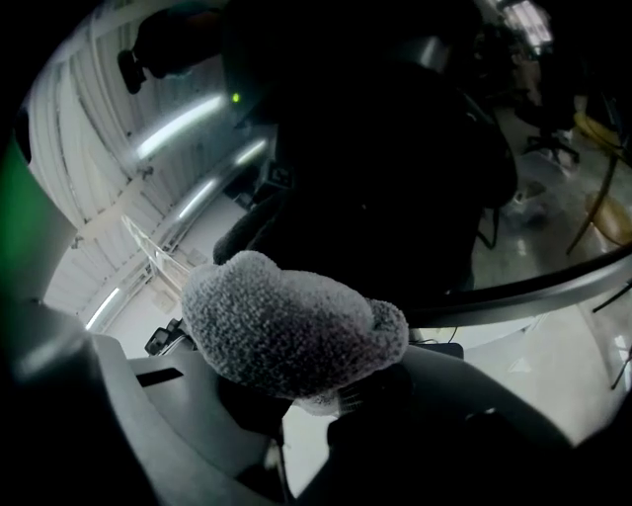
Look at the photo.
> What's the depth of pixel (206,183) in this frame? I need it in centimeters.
About 303.6 centimeters from the camera.
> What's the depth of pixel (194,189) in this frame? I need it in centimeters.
About 284.7 centimeters from the camera.
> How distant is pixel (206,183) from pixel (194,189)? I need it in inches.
Around 14.0 inches, point to point.
